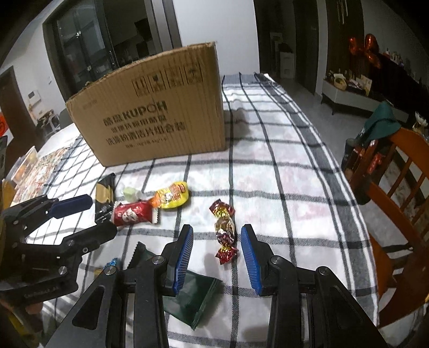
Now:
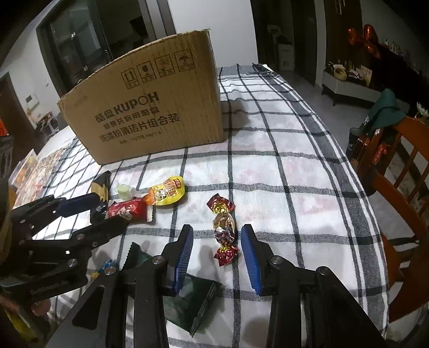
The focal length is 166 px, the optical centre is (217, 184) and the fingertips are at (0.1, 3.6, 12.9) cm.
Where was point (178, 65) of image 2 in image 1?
[187, 78]
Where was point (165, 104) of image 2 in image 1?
[172, 113]
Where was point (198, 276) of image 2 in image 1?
[200, 274]
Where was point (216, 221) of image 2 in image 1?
[218, 223]
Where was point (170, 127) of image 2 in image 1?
[176, 135]
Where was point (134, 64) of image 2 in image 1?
[145, 73]
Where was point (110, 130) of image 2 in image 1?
[117, 134]
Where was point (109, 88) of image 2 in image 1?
[120, 94]
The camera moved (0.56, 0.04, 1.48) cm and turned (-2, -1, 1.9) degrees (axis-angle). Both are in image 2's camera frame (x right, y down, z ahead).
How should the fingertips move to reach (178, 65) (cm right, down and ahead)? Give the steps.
In image 1: (187, 78)
Lens distortion: too large to triangulate
Depth ≈ 13.3 cm
Right of the camera ≈ -3.9 cm
Down from the camera ≈ -12.1 cm
Offset = (right, down, depth) - fingertips = (-3.9, -12.1, 13.3) - (0.1, 3.6, 12.9) = (-4.0, -15.7, 0.4) cm
Would the fingertips close on that exact spot? no
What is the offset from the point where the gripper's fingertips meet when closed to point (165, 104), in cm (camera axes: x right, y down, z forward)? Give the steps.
In image 1: (172, 113)
Lens distortion: too large to triangulate
Depth ≈ 17.0 cm
Right of the camera ≈ -6.0 cm
Down from the camera ≈ -9.4 cm
Offset = (right, down, depth) - fingertips = (-6.0, -9.4, 17.0) - (0.1, 3.6, 12.9) = (-6.1, -13.0, 4.1) cm
Would the fingertips close on that exact spot? no
